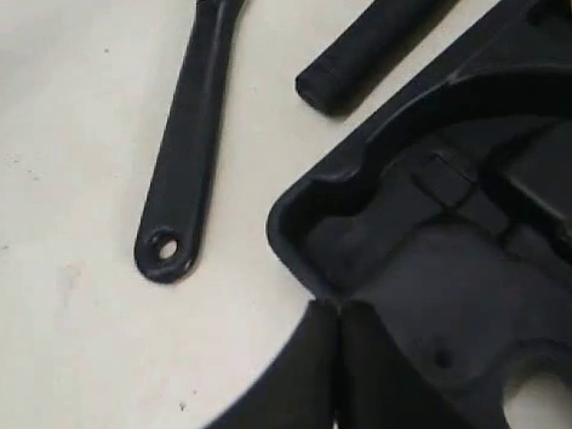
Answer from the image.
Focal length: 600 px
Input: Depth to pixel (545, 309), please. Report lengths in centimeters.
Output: 17.2
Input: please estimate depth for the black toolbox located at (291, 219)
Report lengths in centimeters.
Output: 20.9
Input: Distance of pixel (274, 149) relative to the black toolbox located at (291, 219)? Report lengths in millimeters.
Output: 45
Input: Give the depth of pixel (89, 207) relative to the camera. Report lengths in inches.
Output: 9.9
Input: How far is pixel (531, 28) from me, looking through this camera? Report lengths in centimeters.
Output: 21.0
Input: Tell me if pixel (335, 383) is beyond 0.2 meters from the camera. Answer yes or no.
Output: no
